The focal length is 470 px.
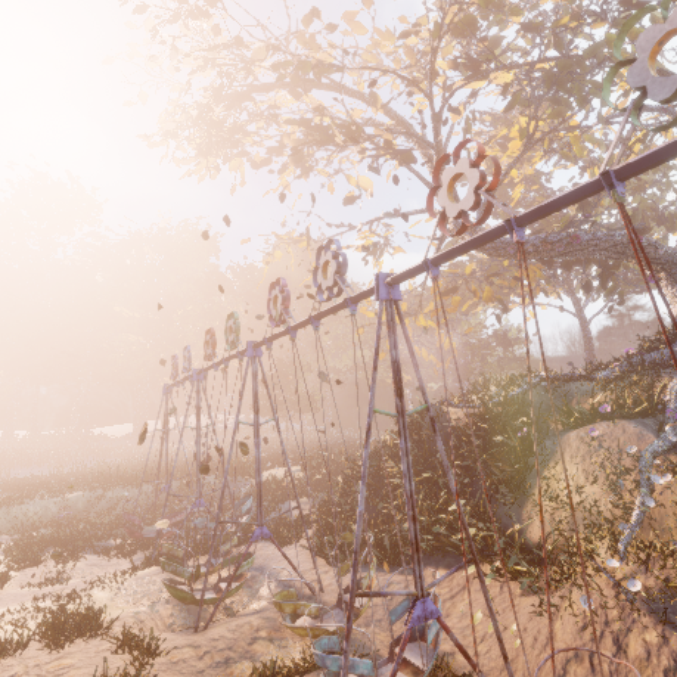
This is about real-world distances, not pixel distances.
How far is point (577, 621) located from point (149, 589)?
1124 cm

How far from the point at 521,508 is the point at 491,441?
7.64 ft

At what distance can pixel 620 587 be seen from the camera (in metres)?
8.36

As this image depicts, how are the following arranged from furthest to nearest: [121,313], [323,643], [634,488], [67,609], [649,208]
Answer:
[121,313]
[649,208]
[67,609]
[634,488]
[323,643]

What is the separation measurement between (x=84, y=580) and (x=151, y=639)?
6.72 metres

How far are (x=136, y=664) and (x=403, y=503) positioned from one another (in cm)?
754

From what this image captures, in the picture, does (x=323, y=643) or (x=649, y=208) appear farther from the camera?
(x=649, y=208)

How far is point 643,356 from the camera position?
17.0 meters

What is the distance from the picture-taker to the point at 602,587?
8.90 m

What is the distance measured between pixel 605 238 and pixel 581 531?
1184 centimetres

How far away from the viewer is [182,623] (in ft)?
40.5

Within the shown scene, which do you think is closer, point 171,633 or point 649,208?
point 171,633

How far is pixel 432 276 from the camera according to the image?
6.18 metres

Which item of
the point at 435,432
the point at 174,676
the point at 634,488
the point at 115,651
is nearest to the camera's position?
the point at 435,432

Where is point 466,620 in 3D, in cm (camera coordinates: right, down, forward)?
(277, 599, 1069)

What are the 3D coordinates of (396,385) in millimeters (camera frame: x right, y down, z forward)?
(833, 646, 6866)

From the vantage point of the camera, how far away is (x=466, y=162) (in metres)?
5.59

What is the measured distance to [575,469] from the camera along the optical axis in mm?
12598

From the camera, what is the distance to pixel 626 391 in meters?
14.3

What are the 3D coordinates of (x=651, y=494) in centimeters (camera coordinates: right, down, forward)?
(660, 324, 1019)

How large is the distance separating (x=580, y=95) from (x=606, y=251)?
19.4 feet

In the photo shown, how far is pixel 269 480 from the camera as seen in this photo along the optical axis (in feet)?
89.3

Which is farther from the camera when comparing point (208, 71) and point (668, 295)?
point (208, 71)
